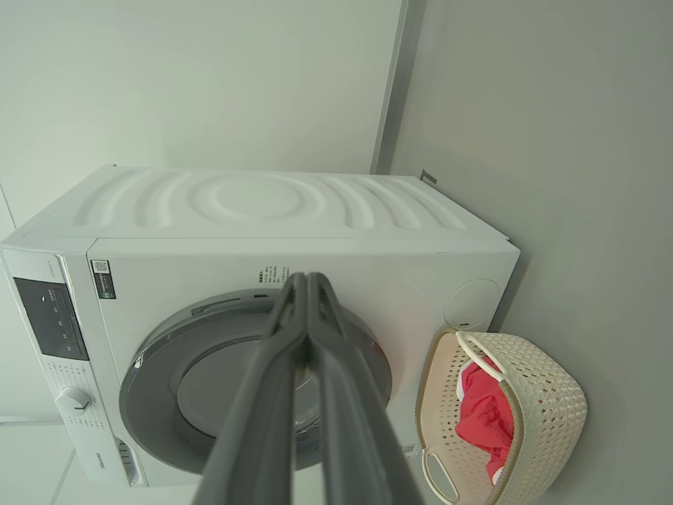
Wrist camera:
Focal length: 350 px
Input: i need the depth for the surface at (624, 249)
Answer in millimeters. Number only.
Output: 472
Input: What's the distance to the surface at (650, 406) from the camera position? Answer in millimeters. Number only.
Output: 416
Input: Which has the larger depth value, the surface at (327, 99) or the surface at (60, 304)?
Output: surface at (327, 99)
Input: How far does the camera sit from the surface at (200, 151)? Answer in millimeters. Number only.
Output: 992
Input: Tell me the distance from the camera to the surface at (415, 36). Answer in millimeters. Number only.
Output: 1007
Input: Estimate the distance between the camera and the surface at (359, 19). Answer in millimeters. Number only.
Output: 953
